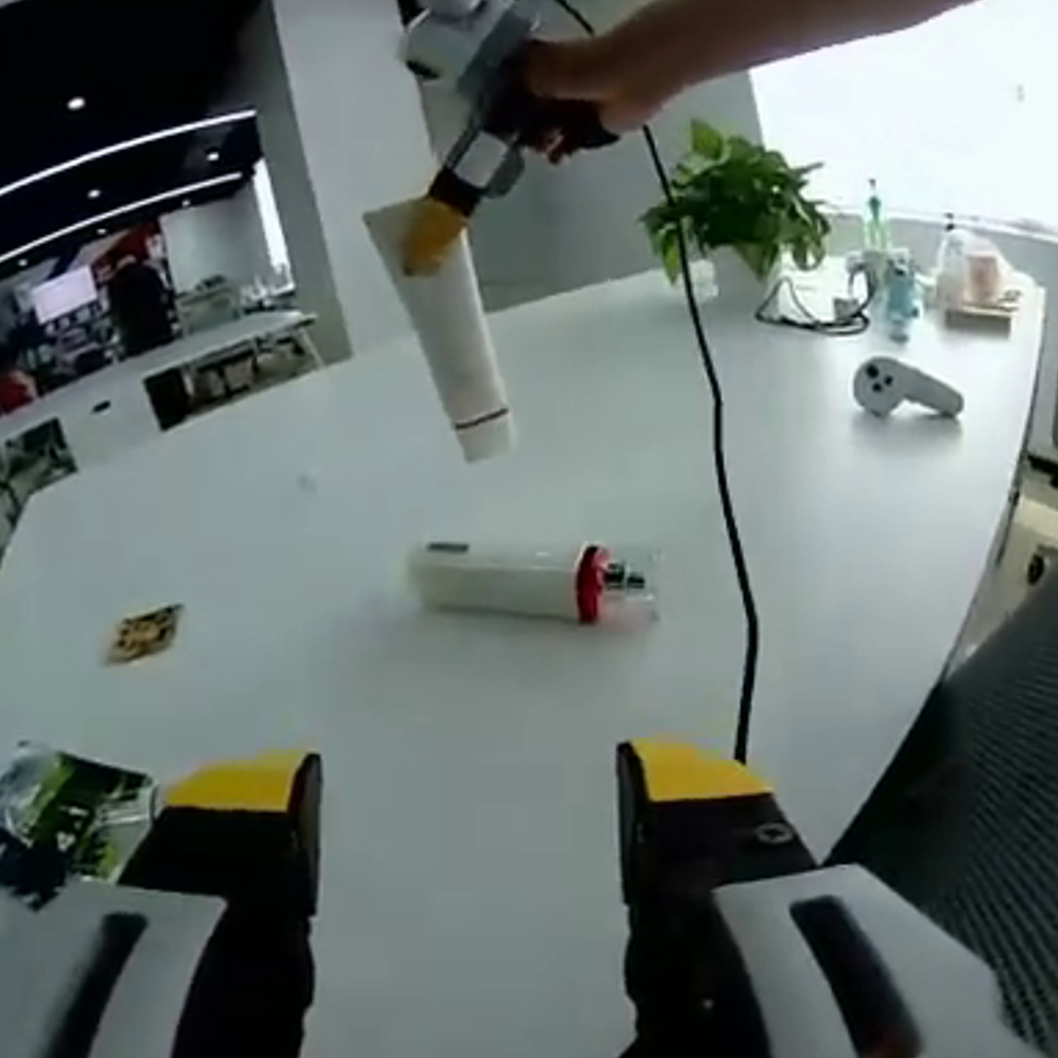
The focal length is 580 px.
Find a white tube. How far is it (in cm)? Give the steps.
Pixel: (443, 299)
Opposite edges: (418, 339), (481, 313)
Apparent size = √((481 - 418)² + (339 - 313)²) = 68 px
Physical size ≈ 4.6 cm
Distance = focal length · physical size / apparent size = 580 · 4.6 / 68 = 39.2 cm
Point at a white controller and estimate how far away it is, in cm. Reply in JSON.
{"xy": [885, 382], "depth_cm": 49.1}
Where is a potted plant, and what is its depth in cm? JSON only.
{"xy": [738, 189], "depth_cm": 90.1}
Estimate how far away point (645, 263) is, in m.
2.776
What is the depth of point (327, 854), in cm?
22.9
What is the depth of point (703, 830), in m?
0.072
